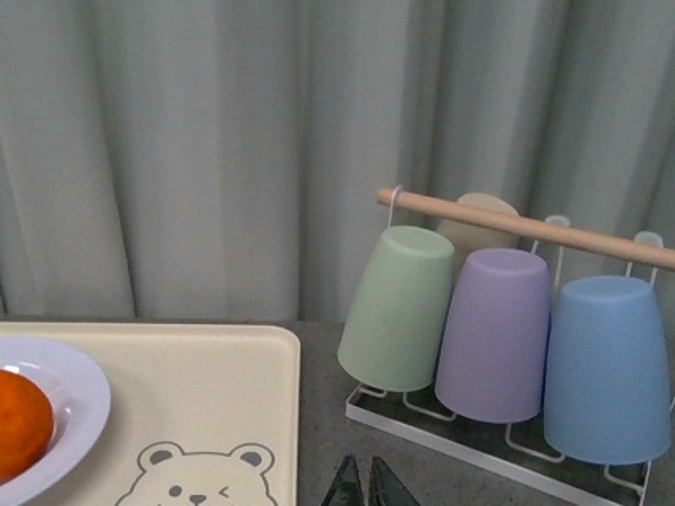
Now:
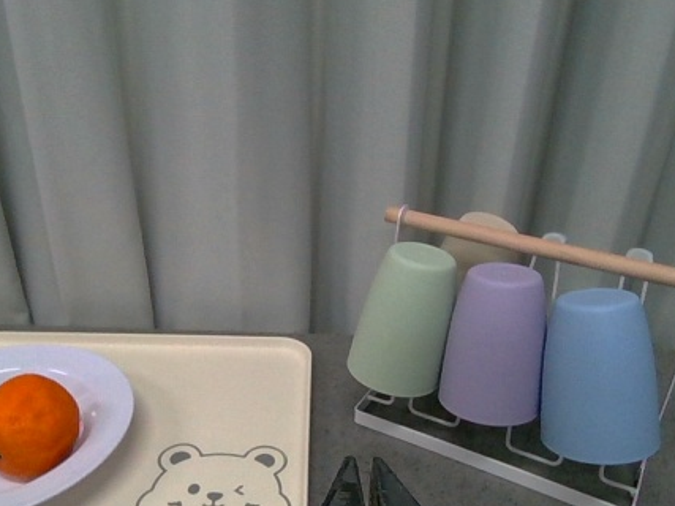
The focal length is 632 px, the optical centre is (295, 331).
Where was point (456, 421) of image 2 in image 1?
[452, 416]
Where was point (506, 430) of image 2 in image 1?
[506, 426]
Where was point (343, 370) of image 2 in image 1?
[334, 361]
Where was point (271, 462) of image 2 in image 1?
[257, 461]
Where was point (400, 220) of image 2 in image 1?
[394, 202]
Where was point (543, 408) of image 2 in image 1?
[545, 404]
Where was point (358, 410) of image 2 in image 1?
[349, 403]
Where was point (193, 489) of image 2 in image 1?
[175, 491]
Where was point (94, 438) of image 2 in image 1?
[68, 438]
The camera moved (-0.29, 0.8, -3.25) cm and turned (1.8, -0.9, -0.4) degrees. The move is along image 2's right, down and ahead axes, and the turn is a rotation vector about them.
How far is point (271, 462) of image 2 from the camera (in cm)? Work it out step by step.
In image 1: (257, 461)
Lens distortion: small
Without the rotation = (257, 461) rotated by (-1.8, 0.9, 0.4) degrees = (266, 481)
Shift in y = 481 - 462 = 19 px
Pixels from centre = 481 - 331 = 150 px
Depth = (focal length * move down - pixels from centre * move ahead) / shift = (632 * 0.8 - 150 * (-3.25)) / 19 = (505.6 - (-487.5)) / 19 = 993.1 / 19 = 52.3 cm
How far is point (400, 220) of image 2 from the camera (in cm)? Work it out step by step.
In image 1: (394, 202)
Lens distortion: small
Without the rotation = (394, 202) rotated by (-1.8, 0.9, 0.4) degrees = (404, 223)
Shift in x = 404 - 400 = 4 px, too small to triangulate
Estimated depth: about 52.3 cm
